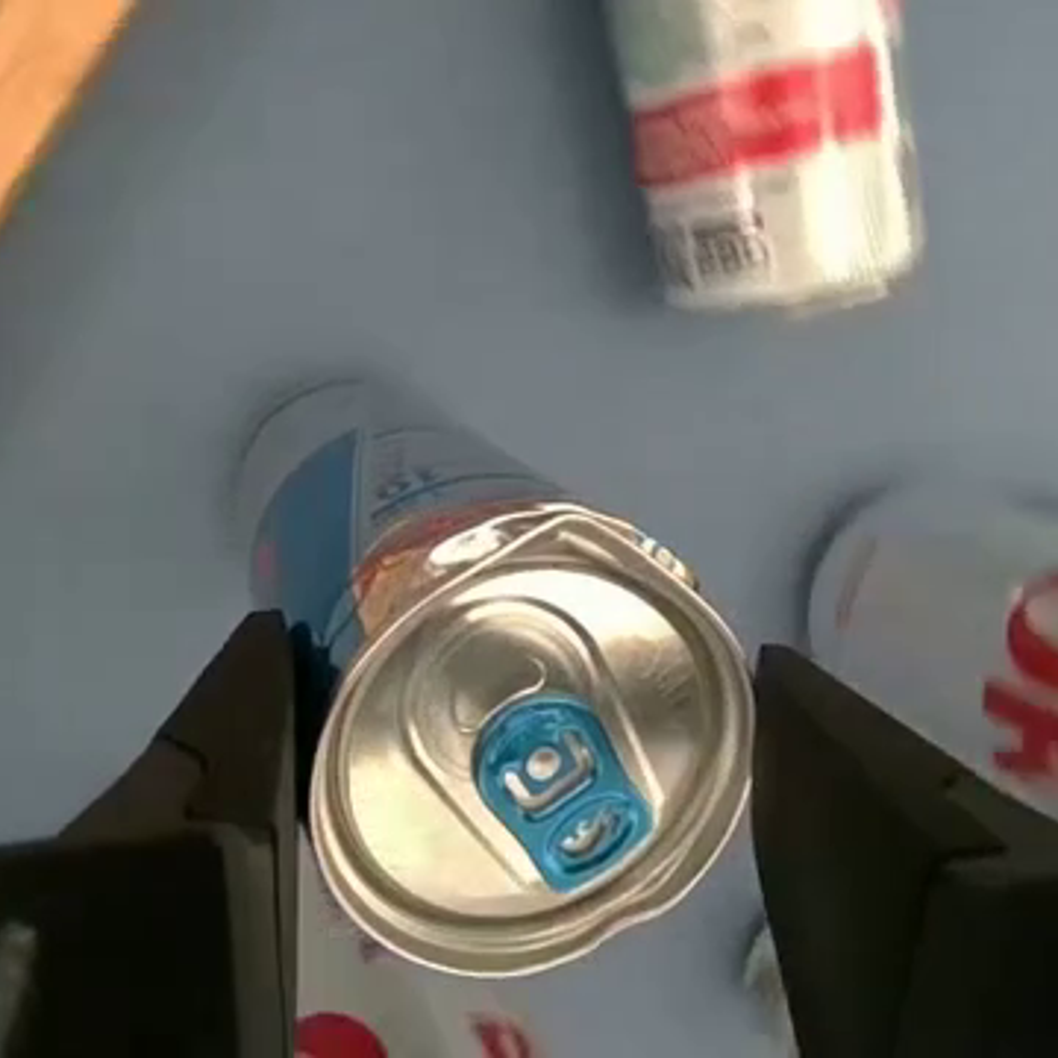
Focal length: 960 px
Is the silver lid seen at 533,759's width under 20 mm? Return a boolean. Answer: false
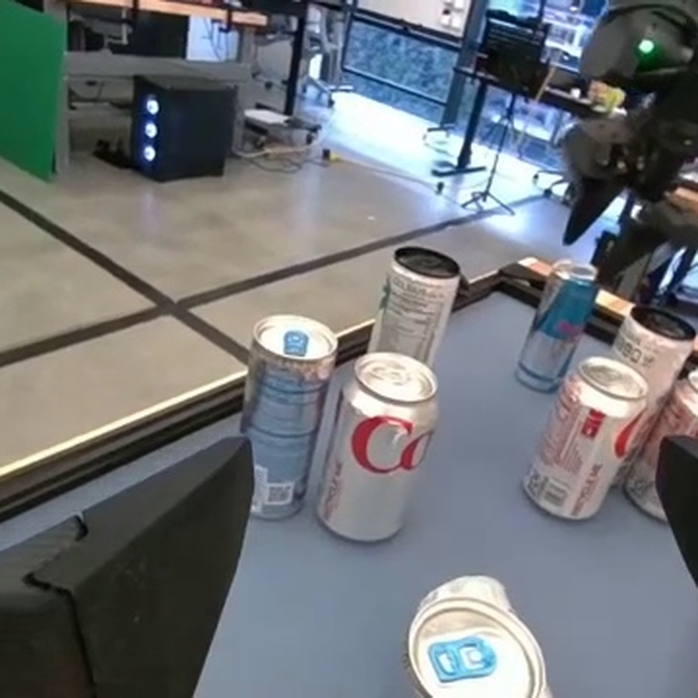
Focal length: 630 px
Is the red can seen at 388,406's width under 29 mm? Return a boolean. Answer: false
